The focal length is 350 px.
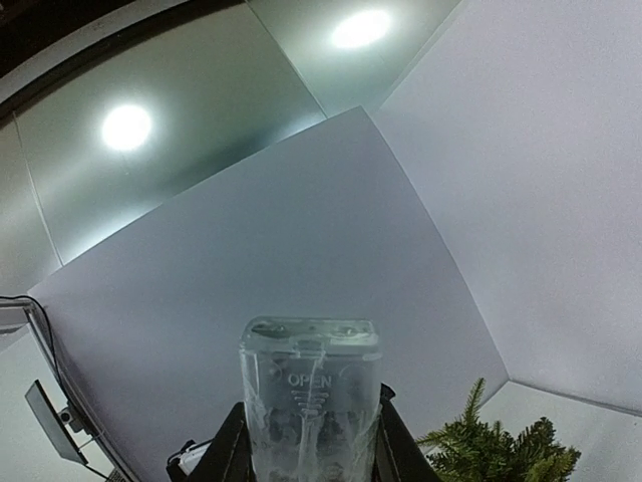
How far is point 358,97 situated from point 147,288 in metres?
0.90

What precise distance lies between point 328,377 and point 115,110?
1.41 m

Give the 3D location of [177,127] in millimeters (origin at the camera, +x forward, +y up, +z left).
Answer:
(1162, 424, 507)

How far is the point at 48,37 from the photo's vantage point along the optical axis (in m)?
1.07

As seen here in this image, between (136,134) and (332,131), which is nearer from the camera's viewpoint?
(332,131)

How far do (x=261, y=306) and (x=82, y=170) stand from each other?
883 millimetres

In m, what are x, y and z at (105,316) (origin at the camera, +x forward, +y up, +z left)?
(0.715, -0.180, 0.501)

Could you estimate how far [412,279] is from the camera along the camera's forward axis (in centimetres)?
89.6

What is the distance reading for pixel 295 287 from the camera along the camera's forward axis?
82.7 cm

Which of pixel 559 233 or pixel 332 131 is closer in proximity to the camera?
pixel 559 233

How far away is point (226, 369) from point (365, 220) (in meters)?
0.51

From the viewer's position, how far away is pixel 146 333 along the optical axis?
73.5 centimetres

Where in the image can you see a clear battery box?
(310, 402)

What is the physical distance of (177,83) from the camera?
118.2cm

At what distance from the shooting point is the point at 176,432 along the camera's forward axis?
716 mm

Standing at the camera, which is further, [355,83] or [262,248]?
[355,83]

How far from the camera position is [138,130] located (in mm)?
1130

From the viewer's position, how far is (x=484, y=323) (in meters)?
0.93
